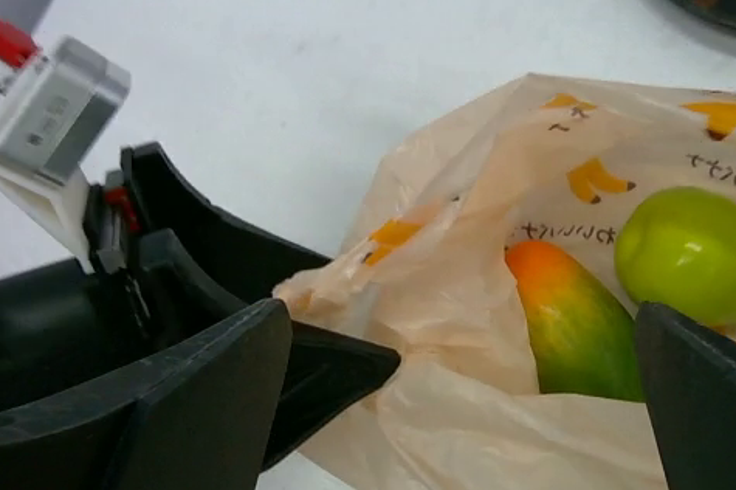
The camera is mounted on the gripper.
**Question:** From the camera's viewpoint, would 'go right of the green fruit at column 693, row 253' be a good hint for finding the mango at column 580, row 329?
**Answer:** No

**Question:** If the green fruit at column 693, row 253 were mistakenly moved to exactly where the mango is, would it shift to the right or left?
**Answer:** Left

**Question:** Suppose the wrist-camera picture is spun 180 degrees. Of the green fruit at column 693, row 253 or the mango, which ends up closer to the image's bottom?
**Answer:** The green fruit

